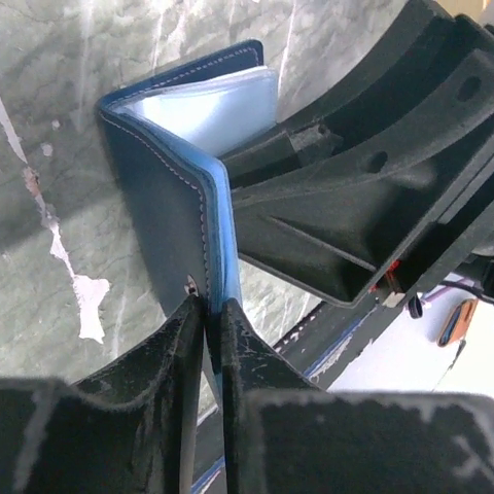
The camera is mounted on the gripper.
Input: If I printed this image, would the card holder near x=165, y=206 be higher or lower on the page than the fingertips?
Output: Higher
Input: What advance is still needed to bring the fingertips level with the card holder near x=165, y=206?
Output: 25 millimeters
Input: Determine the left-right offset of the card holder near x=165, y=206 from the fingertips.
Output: Left by 16 millimeters
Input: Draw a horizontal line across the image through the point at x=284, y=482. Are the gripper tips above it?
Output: Yes
